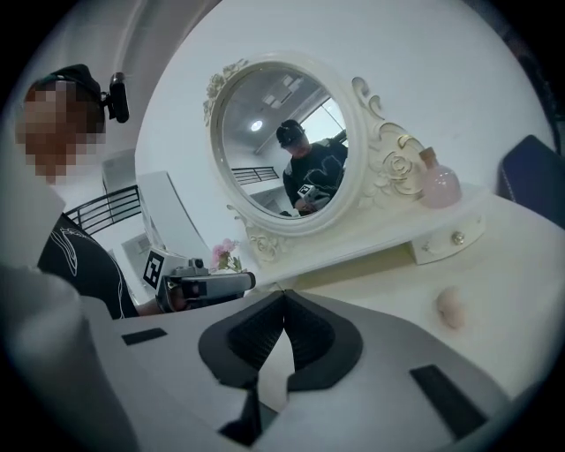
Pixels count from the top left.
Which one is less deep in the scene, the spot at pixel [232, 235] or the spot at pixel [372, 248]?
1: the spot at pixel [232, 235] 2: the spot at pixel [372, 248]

2

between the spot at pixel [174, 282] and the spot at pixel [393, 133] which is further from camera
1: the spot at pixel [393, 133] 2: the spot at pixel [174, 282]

1

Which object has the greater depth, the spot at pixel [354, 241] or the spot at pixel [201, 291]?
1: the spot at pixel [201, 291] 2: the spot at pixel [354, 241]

2

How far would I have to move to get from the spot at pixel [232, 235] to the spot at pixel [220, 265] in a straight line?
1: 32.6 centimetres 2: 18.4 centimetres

2

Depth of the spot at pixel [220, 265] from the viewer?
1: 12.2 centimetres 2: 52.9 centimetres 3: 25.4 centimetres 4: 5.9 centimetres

2

